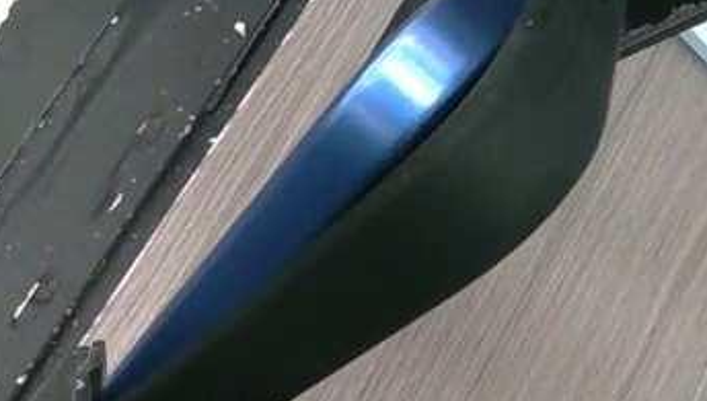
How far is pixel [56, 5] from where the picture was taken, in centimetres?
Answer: Pixel [56, 5] sits about 40.8 centimetres away.
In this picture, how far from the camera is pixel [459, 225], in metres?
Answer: 0.093 metres from the camera.
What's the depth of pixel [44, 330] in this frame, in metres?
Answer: 0.377 metres.
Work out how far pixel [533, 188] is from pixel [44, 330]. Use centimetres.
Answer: Roughly 32.8 centimetres in a straight line.
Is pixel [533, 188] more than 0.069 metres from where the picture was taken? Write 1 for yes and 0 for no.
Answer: 1
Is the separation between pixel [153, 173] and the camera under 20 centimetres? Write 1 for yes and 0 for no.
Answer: 0
